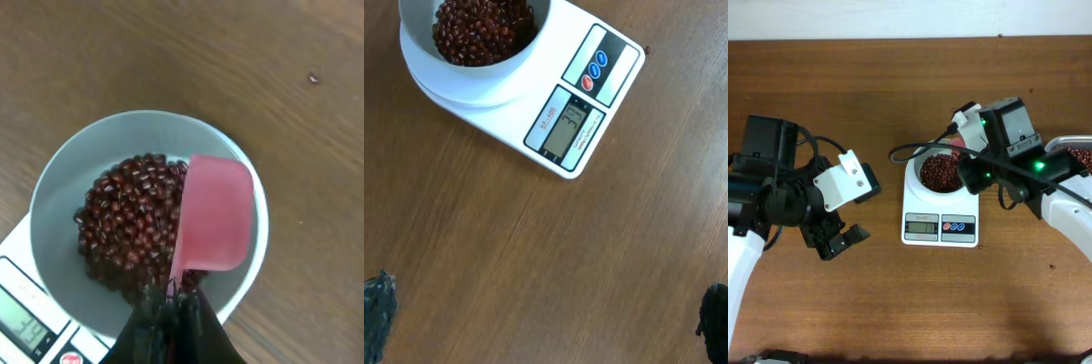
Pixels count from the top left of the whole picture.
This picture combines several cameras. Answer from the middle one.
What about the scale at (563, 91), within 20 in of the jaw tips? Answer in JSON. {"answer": true}
